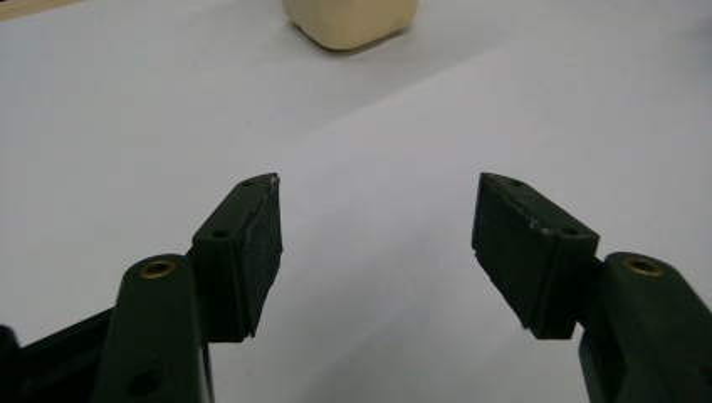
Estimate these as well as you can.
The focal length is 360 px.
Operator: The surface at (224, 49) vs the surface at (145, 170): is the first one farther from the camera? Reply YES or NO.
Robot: YES
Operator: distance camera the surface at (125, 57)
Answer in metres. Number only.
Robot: 0.258
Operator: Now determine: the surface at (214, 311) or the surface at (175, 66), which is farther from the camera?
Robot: surface at (175, 66)
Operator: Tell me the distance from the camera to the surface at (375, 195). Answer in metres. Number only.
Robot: 0.182
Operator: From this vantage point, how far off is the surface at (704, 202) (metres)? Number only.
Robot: 0.180
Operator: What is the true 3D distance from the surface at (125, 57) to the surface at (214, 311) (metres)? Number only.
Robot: 0.260
